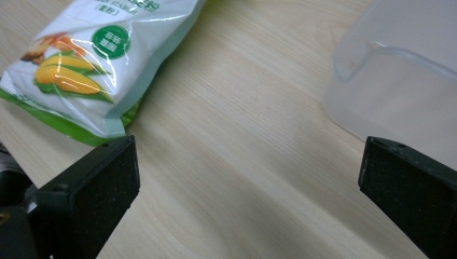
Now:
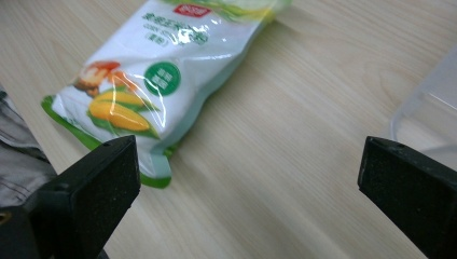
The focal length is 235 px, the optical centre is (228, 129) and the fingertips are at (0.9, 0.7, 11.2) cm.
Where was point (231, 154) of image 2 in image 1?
[190, 117]
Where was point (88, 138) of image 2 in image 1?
[42, 113]
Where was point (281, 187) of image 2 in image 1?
[242, 143]
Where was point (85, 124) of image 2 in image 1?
[34, 95]
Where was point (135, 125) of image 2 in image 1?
[84, 89]
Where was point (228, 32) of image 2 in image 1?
out of view
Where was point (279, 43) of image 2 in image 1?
[234, 11]
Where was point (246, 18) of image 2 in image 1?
out of view
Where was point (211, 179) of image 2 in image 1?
[173, 143]
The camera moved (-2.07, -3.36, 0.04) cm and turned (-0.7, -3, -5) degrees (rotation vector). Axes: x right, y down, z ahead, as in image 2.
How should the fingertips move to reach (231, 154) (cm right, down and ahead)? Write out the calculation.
In image 1: (190, 117)
Lens distortion: small
Corrected for the turn = (190, 117) rotated by (0.7, 3, 5) degrees = (204, 112)
Disparity in y = 112 − 154 = -42 px
Pixels from centre = 112 − 129 = -17 px
Depth = (focal length × move down − pixels from centre × move ahead) ÷ disparity = (235 × (-3.36) − (-17) × 0.04) ÷ (-42) = (-789.6 − (-0.68)) ÷ (-42) = -788.92 ÷ (-42) = 18.8 cm
Right of the camera = (x − centre x) × depth ÷ focal length = (231 − 228) × 18.8 ÷ 235 = 0.2 cm
Down from the camera = (y − centre y) × depth ÷ focal length = (154 − 129) × 18.8 ÷ 235 = 2.0 cm
From the fingertips = (right, down, depth) − fingertips = (0.2, 2.0, 18.8) − (0.9, 0.7, 11.2) = (-0.7, 1.3, 7.6) cm
Between the fingers? no
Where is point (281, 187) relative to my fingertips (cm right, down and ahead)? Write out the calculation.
In image 1: (242, 143)
Lens distortion: small
Corrected for the turn = (242, 143) rotated by (0.7, 3, 5) degrees = (253, 142)
Disparity in y = 142 − 187 = -45 px
Pixels from centre = 142 − 129 = 13 px
Depth = (focal length × move down − pixels from centre × move ahead) ÷ disparity = (235 × (-3.36) − 13 × 0.04) ÷ (-45) = (-789.6 − 0.52) ÷ (-45) = -790.12 ÷ (-45) = 17.6 cm
Right of the camera = (x − centre x) × depth ÷ focal length = (281 − 228) × 17.6 ÷ 235 = 4.0 cm
Down from the camera = (y − centre y) × depth ÷ focal length = (187 − 129) × 17.6 ÷ 235 = 4.3 cm
From the fingertips = (right, down, depth) − fingertips = (4.0, 4.3, 17.6) − (0.9, 0.7, 11.2) = (3.1, 3.6, 6.4) cm
Between the fingers? no
